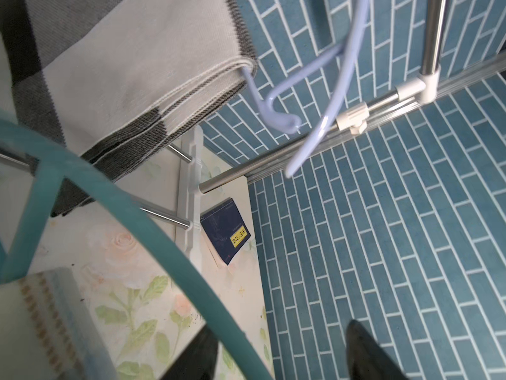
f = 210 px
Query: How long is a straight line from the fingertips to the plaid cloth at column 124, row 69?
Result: Estimated at 7.7 inches.
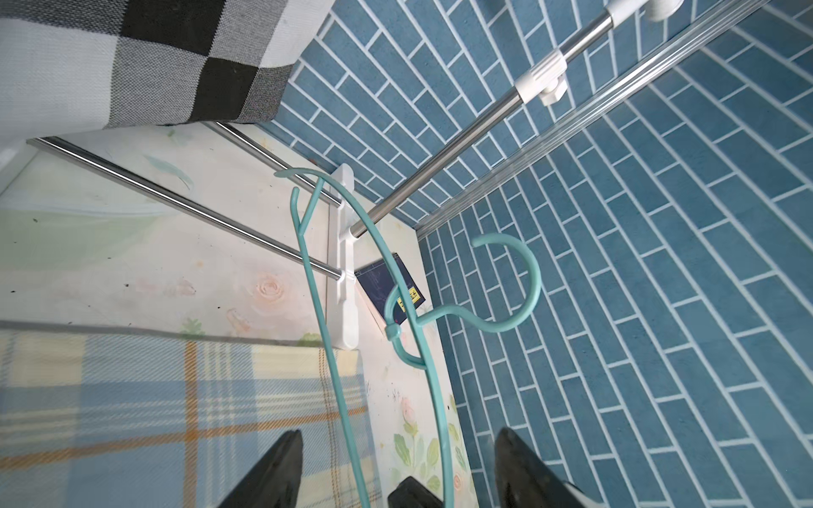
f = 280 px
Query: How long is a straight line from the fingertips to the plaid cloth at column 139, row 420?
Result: Estimated at 10.6 inches.
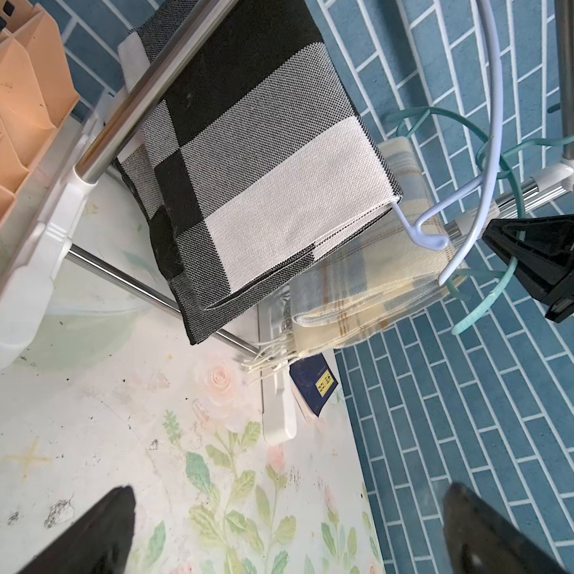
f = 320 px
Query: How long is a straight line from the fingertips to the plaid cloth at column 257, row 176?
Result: Estimated at 9.8 inches.
